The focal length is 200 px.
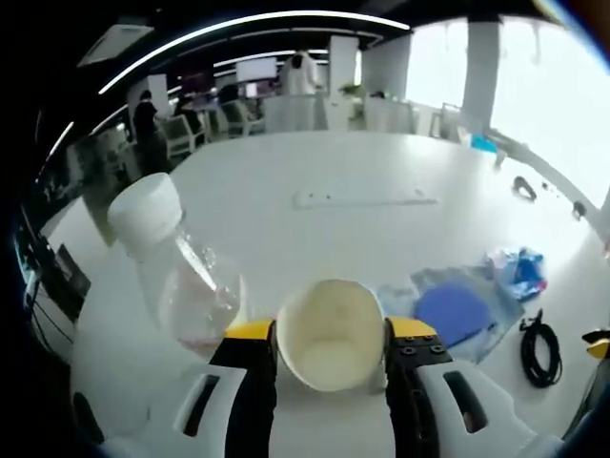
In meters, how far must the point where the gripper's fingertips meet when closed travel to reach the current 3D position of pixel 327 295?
0.01

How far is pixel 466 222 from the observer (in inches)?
12.91

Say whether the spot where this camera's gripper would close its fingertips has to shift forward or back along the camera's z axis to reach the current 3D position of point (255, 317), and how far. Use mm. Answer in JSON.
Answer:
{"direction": "forward", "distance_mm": 72}

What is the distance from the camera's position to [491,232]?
1.010ft

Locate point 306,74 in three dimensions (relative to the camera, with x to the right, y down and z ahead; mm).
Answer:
(-205, -1844, 1807)

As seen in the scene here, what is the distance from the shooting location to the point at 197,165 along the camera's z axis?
0.55 m

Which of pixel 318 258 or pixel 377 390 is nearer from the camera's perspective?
pixel 377 390

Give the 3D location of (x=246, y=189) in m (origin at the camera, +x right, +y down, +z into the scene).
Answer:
(-0.166, -0.096, 0.404)

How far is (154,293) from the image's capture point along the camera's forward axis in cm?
20.2

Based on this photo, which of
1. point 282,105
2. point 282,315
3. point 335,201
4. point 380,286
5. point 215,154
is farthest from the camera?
point 282,105

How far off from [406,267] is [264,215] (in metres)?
0.24

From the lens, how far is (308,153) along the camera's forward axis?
56.8 cm

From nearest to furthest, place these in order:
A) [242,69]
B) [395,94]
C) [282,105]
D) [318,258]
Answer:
1. [318,258]
2. [282,105]
3. [242,69]
4. [395,94]

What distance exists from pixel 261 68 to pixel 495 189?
3135 millimetres

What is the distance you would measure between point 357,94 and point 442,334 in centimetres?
350.6

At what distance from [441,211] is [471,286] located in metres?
0.19

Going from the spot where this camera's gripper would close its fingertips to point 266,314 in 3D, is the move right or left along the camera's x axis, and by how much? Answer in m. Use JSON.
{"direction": "left", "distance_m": 0.060}

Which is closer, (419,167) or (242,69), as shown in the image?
(419,167)

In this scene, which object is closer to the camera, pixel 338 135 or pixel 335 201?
pixel 335 201

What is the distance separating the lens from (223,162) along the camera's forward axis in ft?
1.78

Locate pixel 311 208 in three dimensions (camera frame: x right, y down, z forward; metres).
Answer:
(-0.022, -0.045, 0.349)

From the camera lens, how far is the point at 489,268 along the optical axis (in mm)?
216

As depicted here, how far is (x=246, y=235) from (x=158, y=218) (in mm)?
249

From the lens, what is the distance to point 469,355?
0.475 feet

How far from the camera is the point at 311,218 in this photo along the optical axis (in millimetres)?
326

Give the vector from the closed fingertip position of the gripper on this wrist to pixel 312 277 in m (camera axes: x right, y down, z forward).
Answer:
(-0.012, 0.001, 0.115)

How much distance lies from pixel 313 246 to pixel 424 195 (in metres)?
0.28
